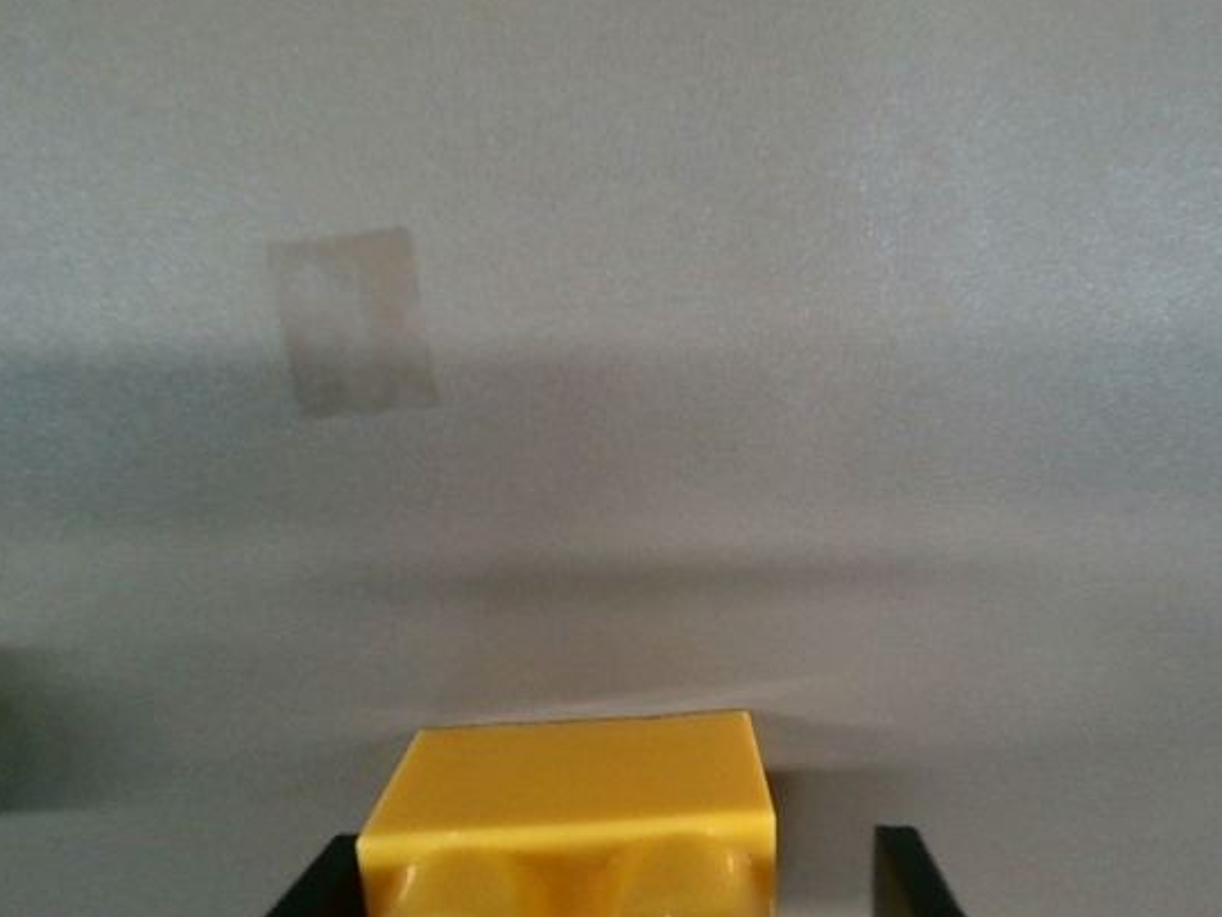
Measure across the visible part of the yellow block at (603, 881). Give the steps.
Real size ~ 6.0 cm
Edge pixels: (365, 881), (772, 881)
Apparent size = 772 - 365 = 407 px
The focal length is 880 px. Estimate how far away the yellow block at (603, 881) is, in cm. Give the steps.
Depth = focal length * real size / apparent size = 880 * 6.0 / 407 = 13.0 cm
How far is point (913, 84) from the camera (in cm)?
14.5
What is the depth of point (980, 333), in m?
0.154
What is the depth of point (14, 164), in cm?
13.9
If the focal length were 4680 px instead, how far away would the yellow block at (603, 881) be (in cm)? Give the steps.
Depth = focal length * real size / apparent size = 4680 * 6.0 / 407 = 69.0 cm
